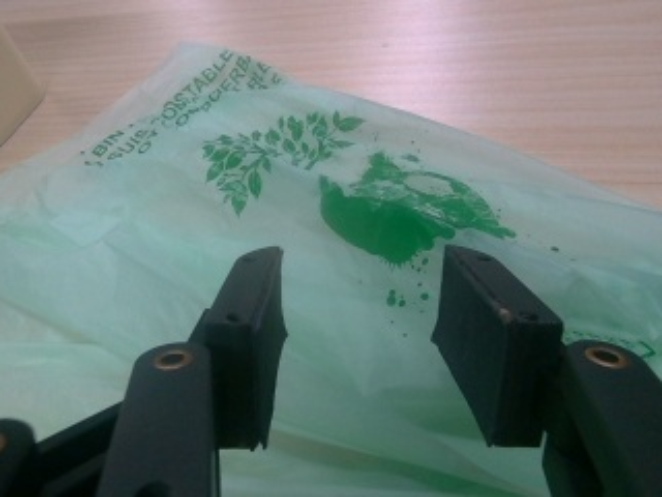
Prompt: Range to the surface at (406, 226)?
(A) 5.8 in (B) 3.9 in
Response: A

Prompt: Figure out the depth difference between the surface at (352, 75) and the closer surface at (100, 303)
(A) 1.7 in (B) 3.1 in (C) 0.9 in
Response: B

Prompt: Would you say the surface at (644, 156) lies more than 10 in from where the camera is?
(A) Yes (B) No
Response: B

